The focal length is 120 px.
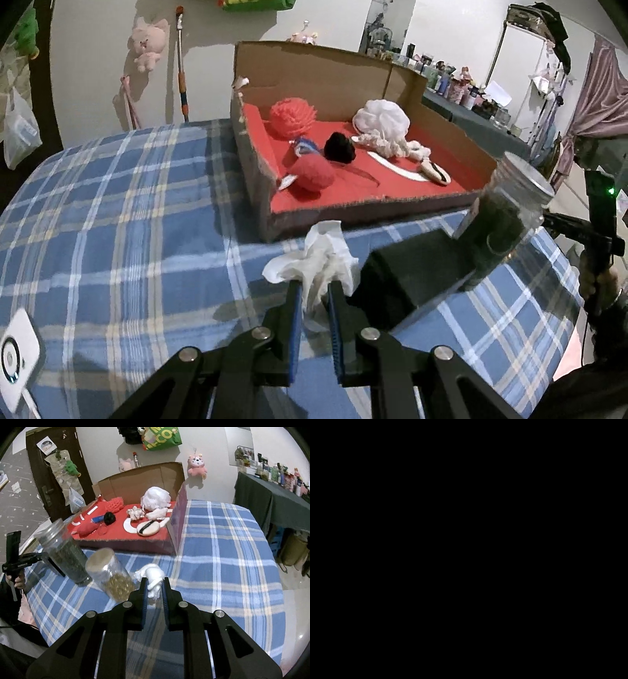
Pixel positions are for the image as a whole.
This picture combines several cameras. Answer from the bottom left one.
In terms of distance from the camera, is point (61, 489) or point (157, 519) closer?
point (157, 519)

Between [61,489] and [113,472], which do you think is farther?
[113,472]

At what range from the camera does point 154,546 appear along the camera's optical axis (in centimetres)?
19.8

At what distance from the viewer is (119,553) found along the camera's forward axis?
0.798 ft

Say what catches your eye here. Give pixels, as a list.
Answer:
- door sheet (46, 446)

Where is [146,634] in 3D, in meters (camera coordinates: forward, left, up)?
(0.122, 0.010, -0.104)

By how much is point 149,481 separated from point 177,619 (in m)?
0.411

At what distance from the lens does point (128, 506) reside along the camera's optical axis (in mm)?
441

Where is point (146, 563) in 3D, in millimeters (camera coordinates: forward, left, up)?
(210, 14, -22)

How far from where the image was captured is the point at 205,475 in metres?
0.902

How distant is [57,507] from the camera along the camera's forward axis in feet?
3.232

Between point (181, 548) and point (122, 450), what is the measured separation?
4.636 ft

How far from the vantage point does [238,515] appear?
0.261 metres

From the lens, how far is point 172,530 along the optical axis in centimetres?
18.1

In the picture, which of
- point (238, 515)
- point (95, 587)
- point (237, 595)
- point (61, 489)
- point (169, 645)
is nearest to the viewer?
point (169, 645)

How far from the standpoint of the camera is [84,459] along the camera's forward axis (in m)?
1.115

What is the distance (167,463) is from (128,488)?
179 millimetres

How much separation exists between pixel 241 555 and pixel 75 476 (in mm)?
1739
